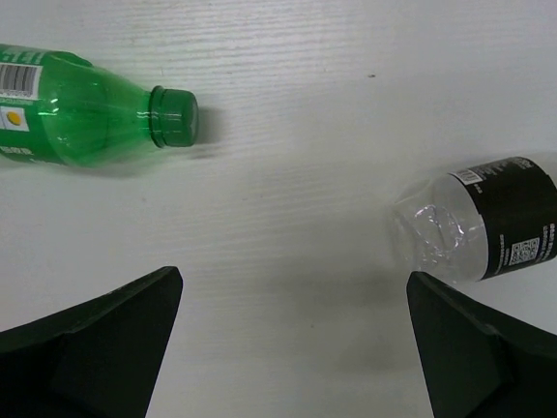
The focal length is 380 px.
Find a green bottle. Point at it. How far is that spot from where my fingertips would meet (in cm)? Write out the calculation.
Where the fingertips would meet: pixel (293, 280), depth: about 14.9 cm
Green bottle: pixel (70, 111), depth: about 18.0 cm
Ahead = object depth - fingertip depth = 18.0 - 14.9 = 3.1 cm
Right of the fingertips: about -10.9 cm
Down from the fingertips: about -7.7 cm
Total distance = sqrt(ahead^2 + right^2 + down^2) = sqrt(3.1^2 + (-10.9)^2 + (-7.7)^2) = 13.7 cm
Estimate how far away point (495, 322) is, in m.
0.091
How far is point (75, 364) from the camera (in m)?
0.085
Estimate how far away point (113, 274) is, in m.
0.261
